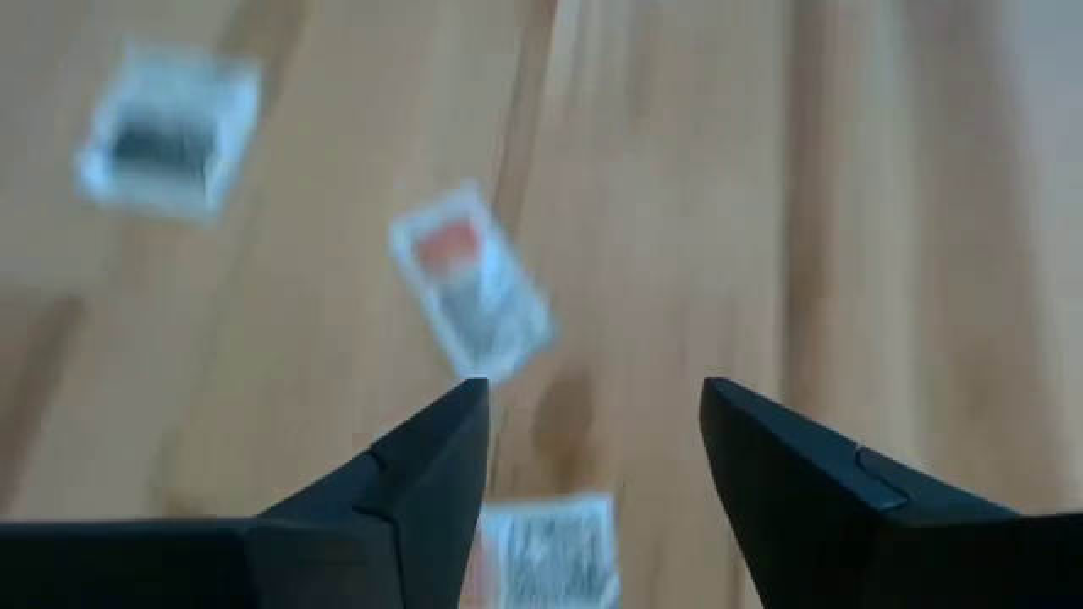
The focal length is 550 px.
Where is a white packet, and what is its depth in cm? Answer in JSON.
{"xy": [483, 303], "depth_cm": 17.0}
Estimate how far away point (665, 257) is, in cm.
17.6
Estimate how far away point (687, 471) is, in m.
0.157
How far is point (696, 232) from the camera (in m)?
0.179
